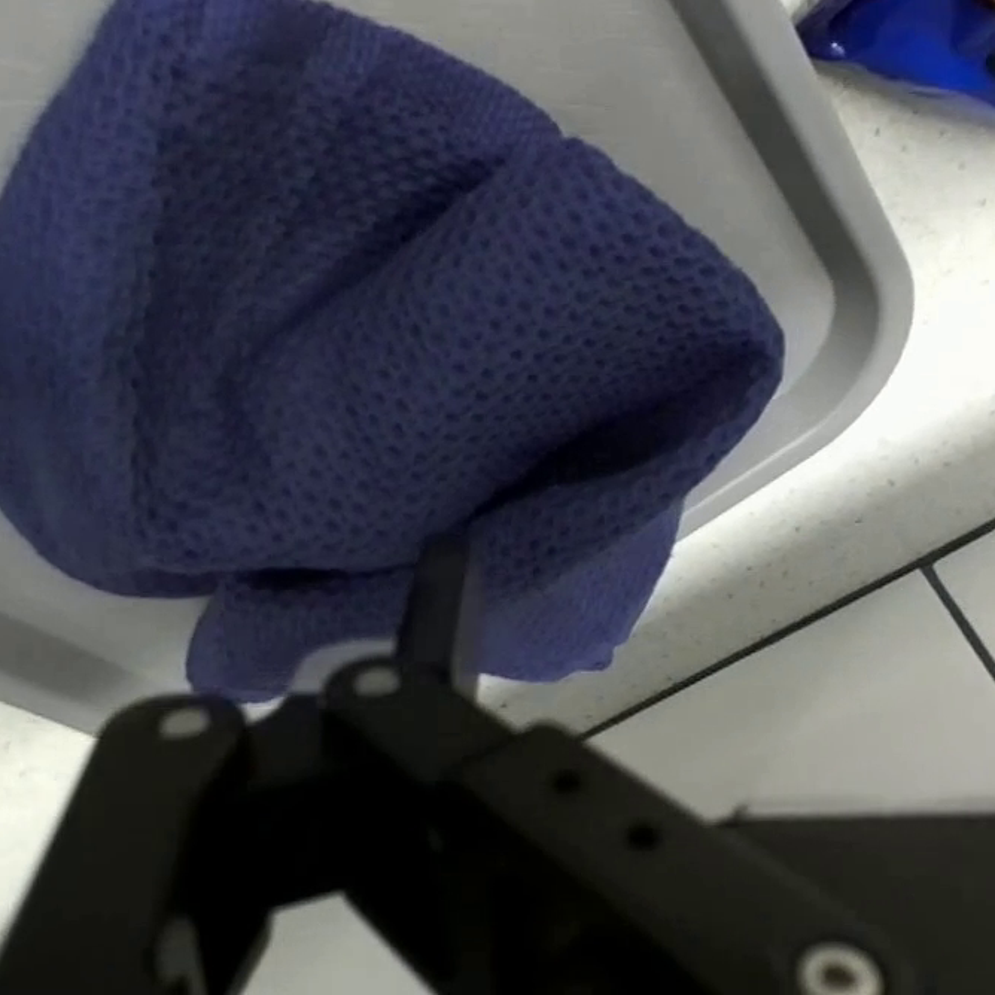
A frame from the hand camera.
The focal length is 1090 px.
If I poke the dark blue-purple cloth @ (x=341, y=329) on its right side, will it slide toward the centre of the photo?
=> no
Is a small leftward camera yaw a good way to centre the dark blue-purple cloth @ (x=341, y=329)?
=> yes
